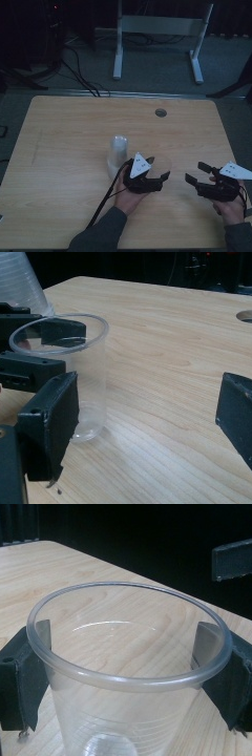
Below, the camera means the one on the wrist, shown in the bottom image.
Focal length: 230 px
What's the depth of pixel (204, 519) in this frame?
0.935 m
What's the depth of pixel (153, 634) in this frame?
0.103 m
What's the depth of pixel (108, 515) in this frame?
1.170 m
